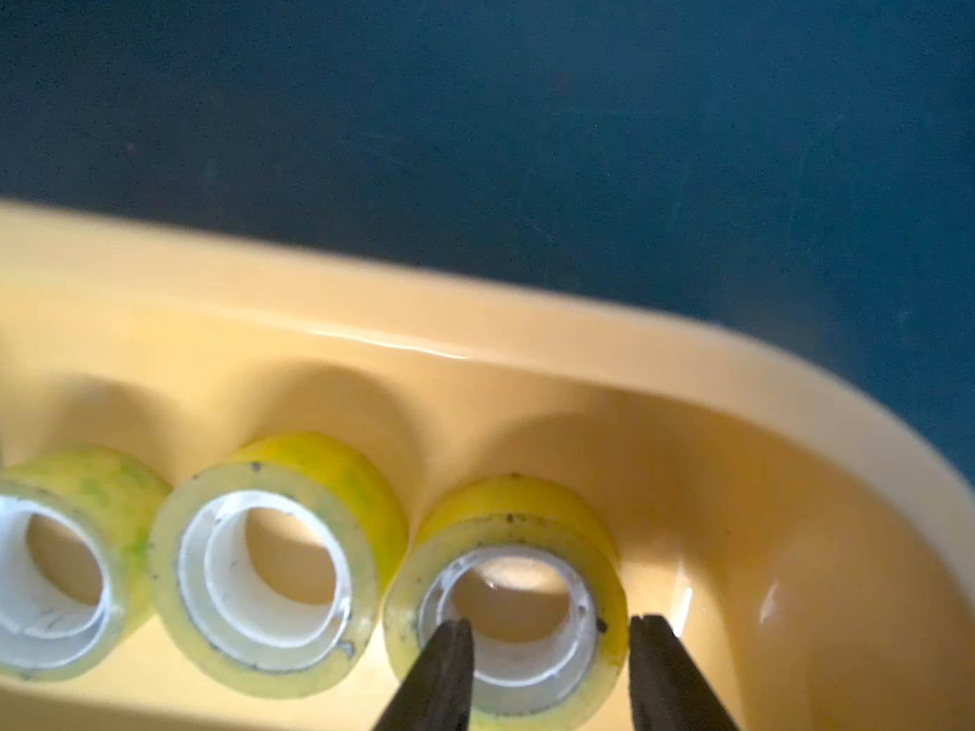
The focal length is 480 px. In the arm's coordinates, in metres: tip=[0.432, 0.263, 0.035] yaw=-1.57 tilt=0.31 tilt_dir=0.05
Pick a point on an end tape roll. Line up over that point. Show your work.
End tape roll: pixel (509, 605)
Where the gripper would land: (540, 665)
Offset right in the picture: about -0.007 m
Offset up in the picture: about 0.005 m
Picture right, in the arm's axes = (cos(yaw), sin(yaw)) = (cos(-1.57), sin(-1.57)) = (0.001, -1.000)
Picture up, in the arm's axes = (-sin(yaw), cos(yaw)) = (1.000, 0.001)
Move = offset right * picture right + offset up * picture up = -0.007 * (0.001, -1.000) + 0.005 * (1.000, 0.001) = (0.005, 0.007) m
Goal = tip + move = (0.432, 0.263) + (0.005, 0.007) = (0.437, 0.270) m
Length of the move = sqrt(0.005^2 + 0.007^2) = 0.009 m
Lined up before the move (within 0.02 m)? 0.009 < 0.02, so yes
